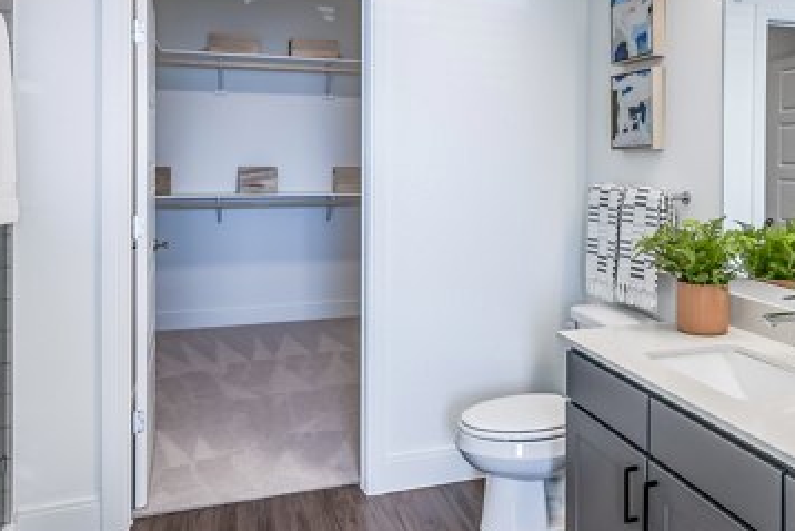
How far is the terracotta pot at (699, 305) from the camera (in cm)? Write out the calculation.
Edge pixels: (675, 309), (730, 309)
Actual size ≈ 16.9 cm
Size in the image = 730 − 675 = 55 px
Focal length ≈ 740 px
Depth = focal length × actual size / size in the image = 740 × 16.9 / 55 = 227.4 cm
